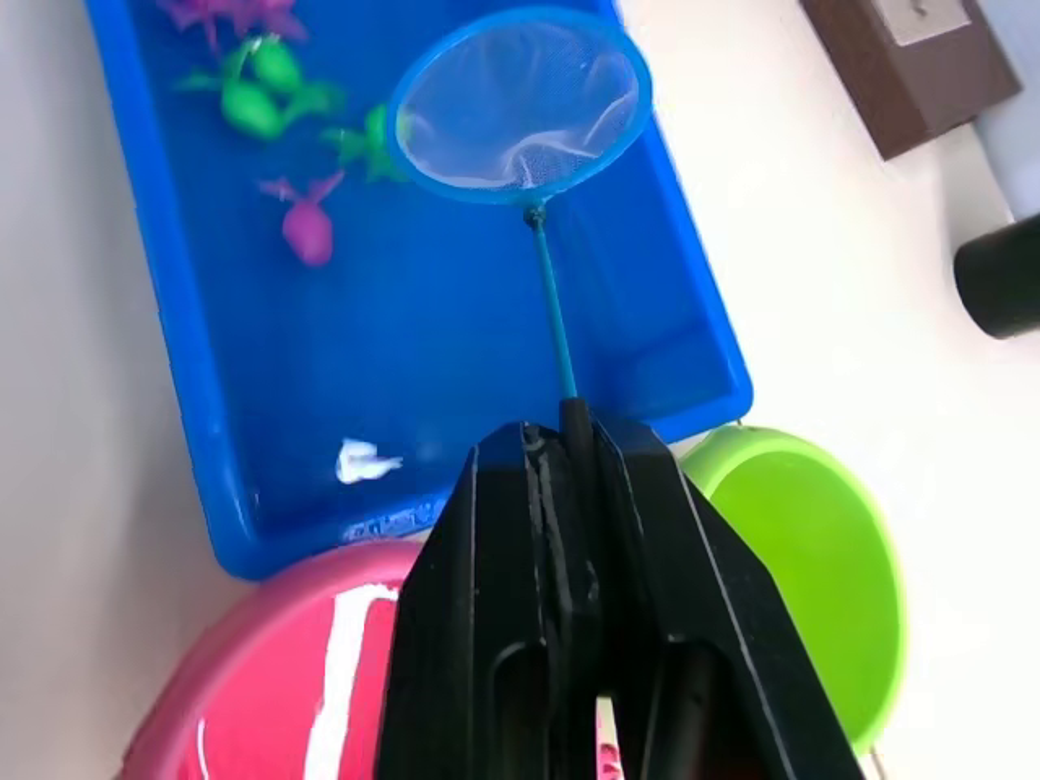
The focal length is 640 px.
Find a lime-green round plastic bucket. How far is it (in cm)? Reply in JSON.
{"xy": [792, 502], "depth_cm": 25.2}
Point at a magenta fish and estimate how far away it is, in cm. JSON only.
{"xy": [304, 226], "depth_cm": 23.0}
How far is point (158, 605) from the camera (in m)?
0.196
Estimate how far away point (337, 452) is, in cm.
22.6
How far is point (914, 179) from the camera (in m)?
0.453
